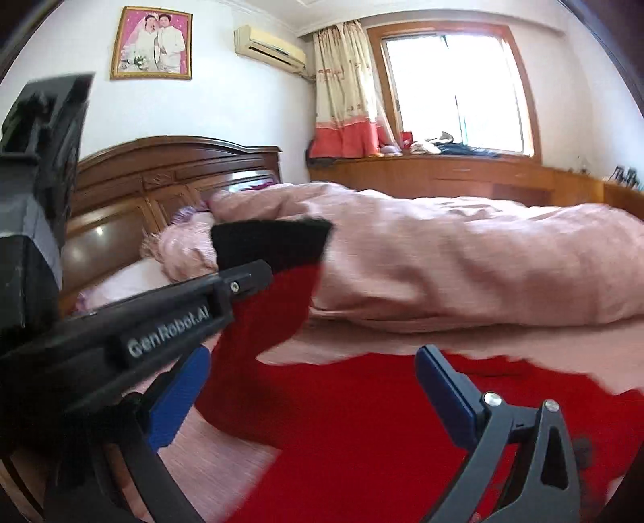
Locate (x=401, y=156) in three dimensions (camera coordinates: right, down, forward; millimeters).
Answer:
(759, -992, 1797)

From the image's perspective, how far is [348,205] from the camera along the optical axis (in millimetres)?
477

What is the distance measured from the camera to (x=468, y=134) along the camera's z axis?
175.0 centimetres

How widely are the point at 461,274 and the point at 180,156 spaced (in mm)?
1431

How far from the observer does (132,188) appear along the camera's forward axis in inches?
36.63

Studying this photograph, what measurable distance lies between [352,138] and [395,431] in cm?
232.1

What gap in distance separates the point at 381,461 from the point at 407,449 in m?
0.031

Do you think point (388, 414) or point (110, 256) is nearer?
point (388, 414)

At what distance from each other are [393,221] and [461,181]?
1.740 m

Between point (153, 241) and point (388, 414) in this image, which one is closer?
point (388, 414)

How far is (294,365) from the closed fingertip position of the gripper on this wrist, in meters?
0.238

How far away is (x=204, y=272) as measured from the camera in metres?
0.637

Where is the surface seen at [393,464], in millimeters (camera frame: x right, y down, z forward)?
(83, 191, 184)

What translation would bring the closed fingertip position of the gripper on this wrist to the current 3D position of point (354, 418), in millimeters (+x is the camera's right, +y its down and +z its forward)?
(49, 130, 119)

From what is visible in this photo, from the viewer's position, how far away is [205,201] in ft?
3.930

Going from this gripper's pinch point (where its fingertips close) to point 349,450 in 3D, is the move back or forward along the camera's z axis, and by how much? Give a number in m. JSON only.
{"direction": "forward", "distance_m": 0.081}

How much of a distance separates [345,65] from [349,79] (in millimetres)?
203

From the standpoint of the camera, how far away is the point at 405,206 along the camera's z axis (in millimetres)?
404

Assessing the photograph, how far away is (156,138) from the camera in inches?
38.00

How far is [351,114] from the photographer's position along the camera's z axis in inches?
76.52

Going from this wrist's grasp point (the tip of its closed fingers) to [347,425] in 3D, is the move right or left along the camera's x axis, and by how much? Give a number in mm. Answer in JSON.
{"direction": "right", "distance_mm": 40}

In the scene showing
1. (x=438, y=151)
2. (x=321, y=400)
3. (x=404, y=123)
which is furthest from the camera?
(x=404, y=123)

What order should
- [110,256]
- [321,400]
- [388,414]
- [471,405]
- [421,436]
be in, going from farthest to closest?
[110,256]
[321,400]
[388,414]
[421,436]
[471,405]

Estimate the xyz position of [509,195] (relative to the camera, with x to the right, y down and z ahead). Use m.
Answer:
(1.554, -0.619, 1.391)

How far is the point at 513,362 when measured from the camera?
9.57 inches

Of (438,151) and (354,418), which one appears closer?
(354,418)

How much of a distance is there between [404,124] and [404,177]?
79.4cm
